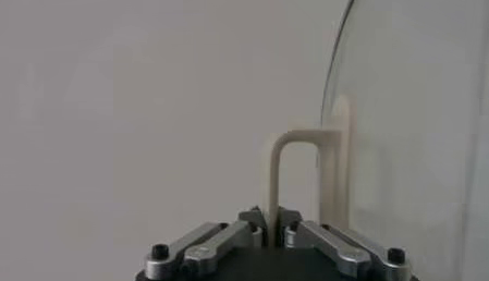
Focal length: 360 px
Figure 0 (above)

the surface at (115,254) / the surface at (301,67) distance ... 47 centimeters.
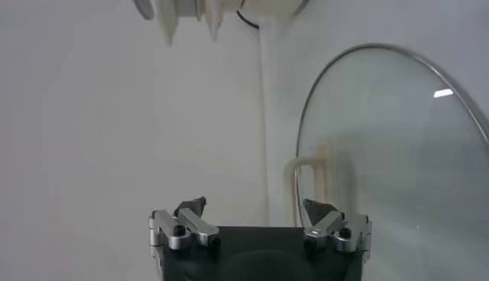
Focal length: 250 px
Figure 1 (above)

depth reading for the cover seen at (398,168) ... 20 centimeters.
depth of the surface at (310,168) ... 35 centimeters.
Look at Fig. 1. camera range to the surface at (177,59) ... 59 centimeters.
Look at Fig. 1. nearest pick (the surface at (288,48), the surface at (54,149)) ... The surface at (288,48).
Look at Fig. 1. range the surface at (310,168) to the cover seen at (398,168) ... 15 centimeters.
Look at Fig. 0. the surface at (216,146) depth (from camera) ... 62 centimeters.
